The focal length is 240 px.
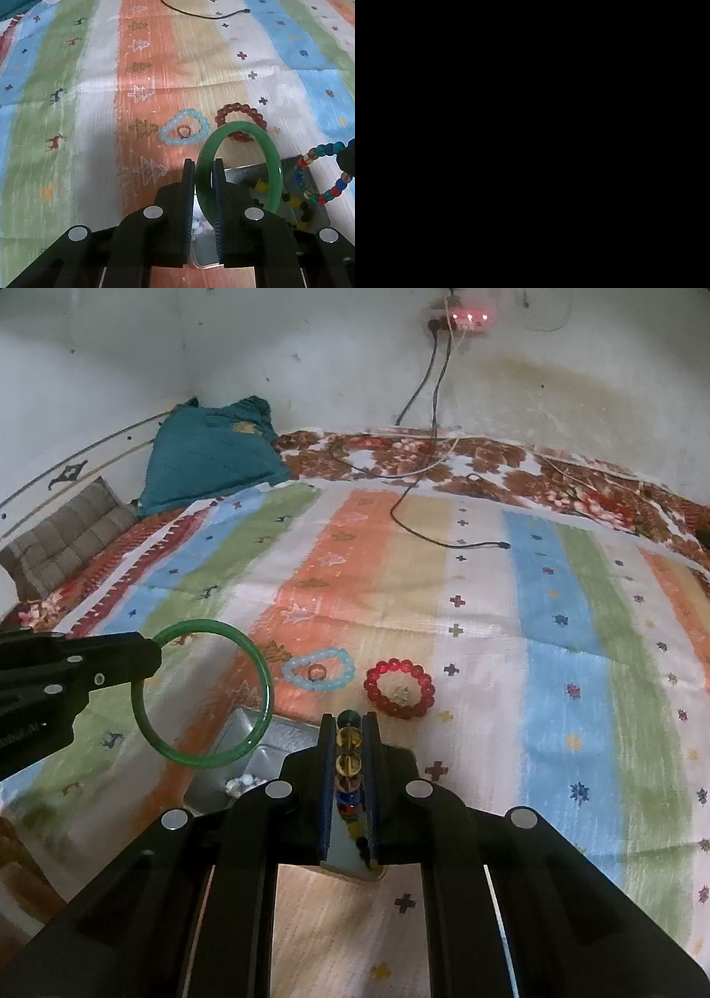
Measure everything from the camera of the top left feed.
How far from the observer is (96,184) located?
29.1 cm

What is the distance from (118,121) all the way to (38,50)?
28.7 cm

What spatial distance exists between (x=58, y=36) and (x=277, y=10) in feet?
1.800

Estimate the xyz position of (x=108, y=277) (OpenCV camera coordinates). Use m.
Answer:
(-0.018, 0.034, 0.054)

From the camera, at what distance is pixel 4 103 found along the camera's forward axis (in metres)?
0.358

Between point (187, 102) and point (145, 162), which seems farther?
point (187, 102)

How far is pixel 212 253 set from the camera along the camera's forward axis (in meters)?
0.195

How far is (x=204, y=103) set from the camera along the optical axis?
36.6 cm

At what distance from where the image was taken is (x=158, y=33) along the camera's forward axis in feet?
1.489

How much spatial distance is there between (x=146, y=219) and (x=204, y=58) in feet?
1.268

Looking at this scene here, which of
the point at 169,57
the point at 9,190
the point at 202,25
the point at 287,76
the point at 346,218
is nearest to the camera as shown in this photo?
the point at 346,218

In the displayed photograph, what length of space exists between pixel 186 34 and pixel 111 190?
34.1 centimetres

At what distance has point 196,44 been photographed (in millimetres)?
437

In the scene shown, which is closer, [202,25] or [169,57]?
[169,57]

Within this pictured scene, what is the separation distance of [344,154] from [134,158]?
242 mm

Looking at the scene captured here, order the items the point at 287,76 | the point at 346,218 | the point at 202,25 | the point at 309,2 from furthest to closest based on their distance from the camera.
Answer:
1. the point at 309,2
2. the point at 202,25
3. the point at 287,76
4. the point at 346,218

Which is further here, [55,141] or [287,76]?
[287,76]

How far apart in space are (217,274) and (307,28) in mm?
569

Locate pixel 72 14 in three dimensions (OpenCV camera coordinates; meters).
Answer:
(-0.269, -0.305, 0.494)

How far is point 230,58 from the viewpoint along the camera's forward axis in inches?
16.35

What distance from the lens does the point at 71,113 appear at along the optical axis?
348 mm

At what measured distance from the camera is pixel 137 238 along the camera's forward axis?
6.9cm

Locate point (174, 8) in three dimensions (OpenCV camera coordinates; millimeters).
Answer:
(-12, -312, 500)
